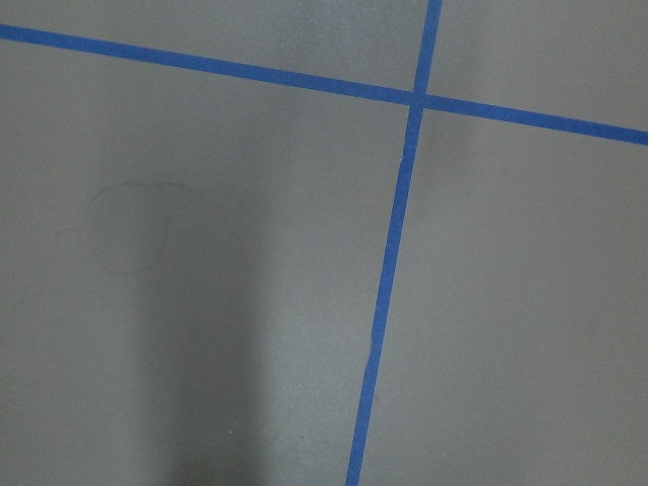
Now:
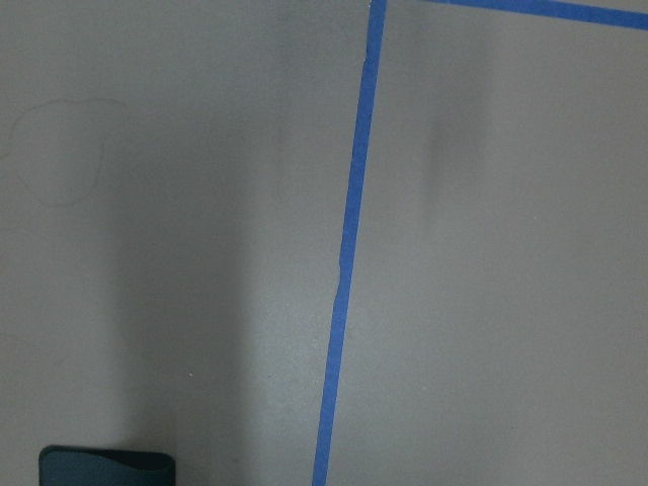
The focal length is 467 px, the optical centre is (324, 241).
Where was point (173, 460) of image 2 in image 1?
out of view
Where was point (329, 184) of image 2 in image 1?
[365, 265]
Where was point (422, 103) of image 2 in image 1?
[450, 199]
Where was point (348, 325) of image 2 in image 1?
[377, 393]
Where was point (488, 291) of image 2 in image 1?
[504, 366]
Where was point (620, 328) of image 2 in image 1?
[623, 405]
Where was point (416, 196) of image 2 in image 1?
[442, 279]
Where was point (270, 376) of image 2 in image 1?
[303, 437]
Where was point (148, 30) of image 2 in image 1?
[215, 127]
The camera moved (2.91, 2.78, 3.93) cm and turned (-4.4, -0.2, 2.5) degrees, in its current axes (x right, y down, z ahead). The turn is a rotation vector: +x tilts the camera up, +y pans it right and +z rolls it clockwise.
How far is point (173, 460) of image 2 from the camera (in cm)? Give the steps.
In image 1: out of view, so can't triangulate
Estimated depth ≈ 33.5 cm
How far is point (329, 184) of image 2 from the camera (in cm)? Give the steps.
In image 1: (365, 265)
Lens distortion: small
With the camera's turn undone = (365, 265) rotated by (4.4, 0.2, -2.5) degrees = (367, 227)
Parallax in y = 227 − 184 = 43 px
Pixels from centre = 227 − 241 = -14 px
Depth = (focal length × move down − pixels from centre × move ahead) / parallax = (467 × 2.78 − (-14) × 3.93) / 43 = (1298.26 − (-55.02)) / 43 = 1353.28 / 43 = 31.5 cm
